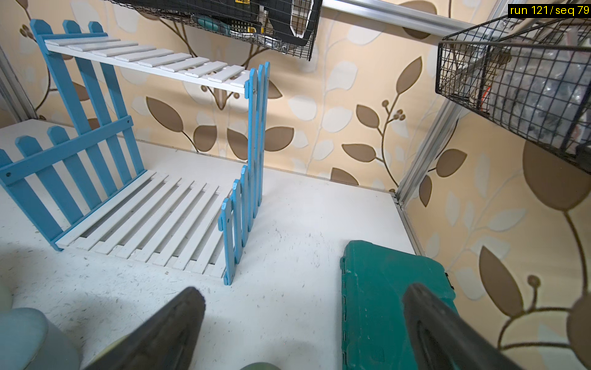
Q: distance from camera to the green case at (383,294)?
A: ~13.0 inches.
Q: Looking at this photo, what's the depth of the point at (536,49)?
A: ~7.3 inches.
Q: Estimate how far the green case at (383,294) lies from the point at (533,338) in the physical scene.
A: ~8.0 inches.
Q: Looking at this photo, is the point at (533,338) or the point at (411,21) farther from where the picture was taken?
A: The point at (411,21).
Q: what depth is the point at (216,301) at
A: ~13.0 inches.
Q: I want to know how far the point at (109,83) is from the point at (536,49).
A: ~23.6 inches.
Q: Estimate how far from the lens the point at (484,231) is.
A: ~15.2 inches.
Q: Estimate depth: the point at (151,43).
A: ~18.9 inches.
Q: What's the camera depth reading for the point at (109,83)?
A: ~14.9 inches.
